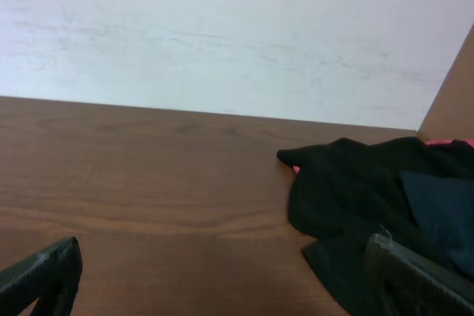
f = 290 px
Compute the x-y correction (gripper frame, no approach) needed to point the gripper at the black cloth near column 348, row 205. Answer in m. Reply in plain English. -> The in-plane displacement from the gripper axis to the black cloth near column 348, row 205 amounts to 0.161 meters right and 0.138 meters down.
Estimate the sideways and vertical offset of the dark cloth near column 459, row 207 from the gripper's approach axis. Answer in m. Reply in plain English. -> To center the dark cloth near column 459, row 207 on the tool axis, the gripper moves 0.276 meters right and 0.123 meters down.
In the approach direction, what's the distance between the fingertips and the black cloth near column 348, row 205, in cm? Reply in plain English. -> Only counting the approach direction, the black cloth near column 348, row 205 is forward of the fingertip plane by 23.5 centimeters.
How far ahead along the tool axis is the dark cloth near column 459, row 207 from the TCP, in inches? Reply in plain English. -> The axial distance from the jaws to the dark cloth near column 459, row 207 is 8.1 inches.
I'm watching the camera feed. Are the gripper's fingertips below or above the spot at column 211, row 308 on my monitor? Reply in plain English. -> The gripper's fingertips appear above the spot at column 211, row 308 in the picture.
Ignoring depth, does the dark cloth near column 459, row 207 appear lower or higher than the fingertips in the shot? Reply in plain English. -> The dark cloth near column 459, row 207 is higher in the shot.
